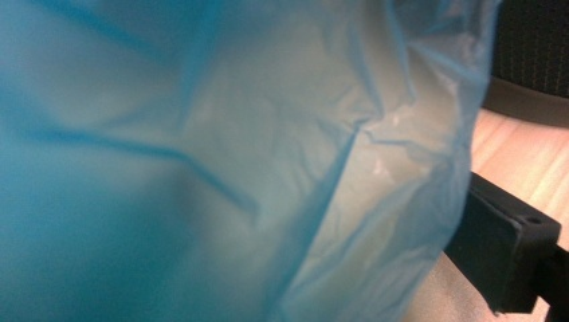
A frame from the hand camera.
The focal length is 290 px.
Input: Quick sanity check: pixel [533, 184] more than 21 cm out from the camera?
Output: No
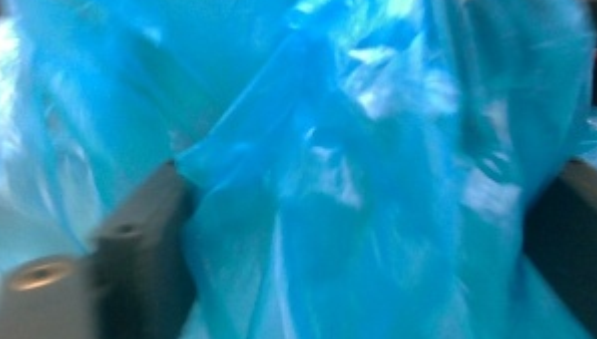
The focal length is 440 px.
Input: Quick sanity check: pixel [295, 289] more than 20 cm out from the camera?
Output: No
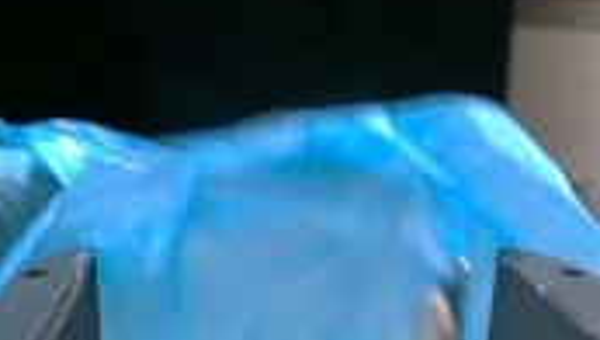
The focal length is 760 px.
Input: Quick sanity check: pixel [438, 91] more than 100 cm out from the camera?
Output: Yes
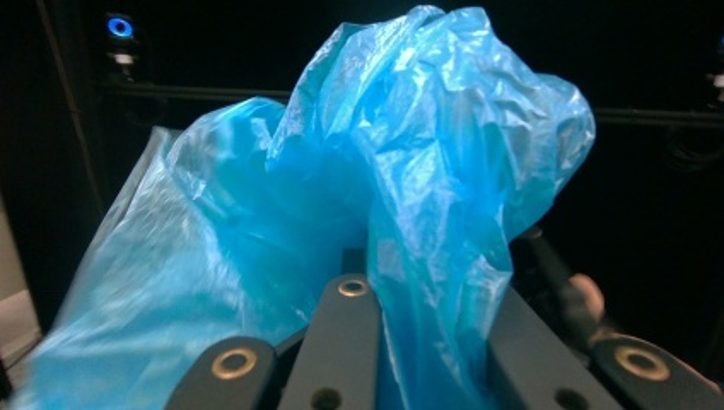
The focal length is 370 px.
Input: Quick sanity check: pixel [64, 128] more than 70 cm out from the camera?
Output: Yes
